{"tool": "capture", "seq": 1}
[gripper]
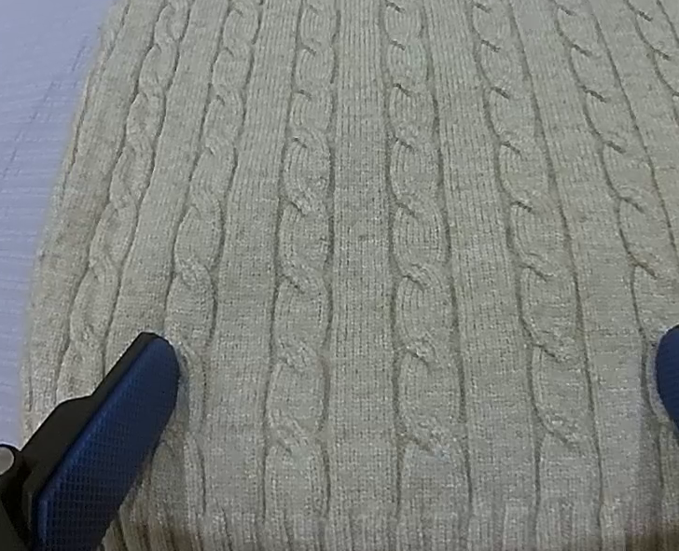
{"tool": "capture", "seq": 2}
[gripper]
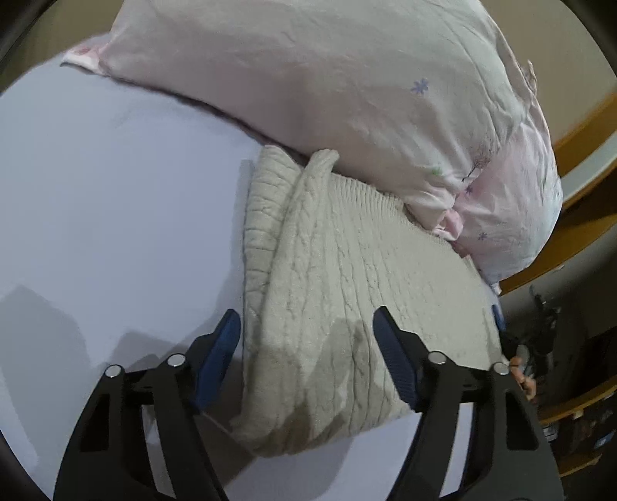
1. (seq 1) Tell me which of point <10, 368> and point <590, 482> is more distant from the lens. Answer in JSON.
{"value": "point <10, 368>"}
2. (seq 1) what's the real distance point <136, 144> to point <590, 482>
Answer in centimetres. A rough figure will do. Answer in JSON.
{"value_cm": 13}
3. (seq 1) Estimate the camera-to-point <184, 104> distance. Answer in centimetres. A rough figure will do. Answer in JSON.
{"value_cm": 15}
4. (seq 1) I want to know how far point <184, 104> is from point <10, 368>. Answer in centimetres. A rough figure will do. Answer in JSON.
{"value_cm": 8}
